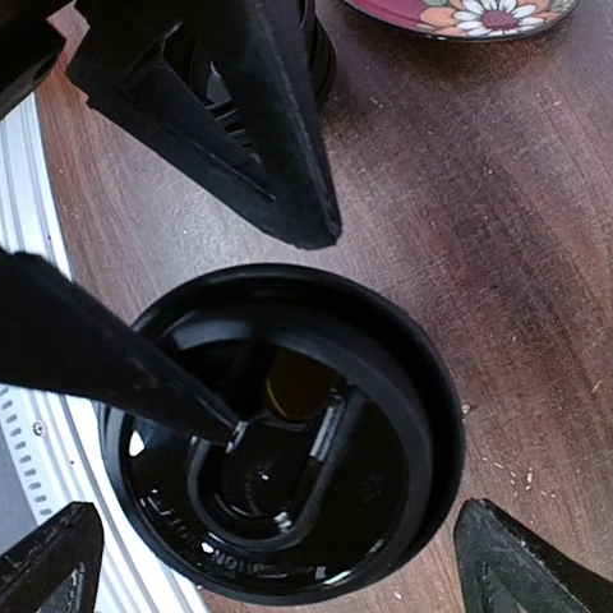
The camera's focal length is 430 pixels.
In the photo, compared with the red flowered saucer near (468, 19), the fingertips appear lower.
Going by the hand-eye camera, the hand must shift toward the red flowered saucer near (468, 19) up.
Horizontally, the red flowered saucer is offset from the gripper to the right.
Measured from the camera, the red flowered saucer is 17.5 cm away.
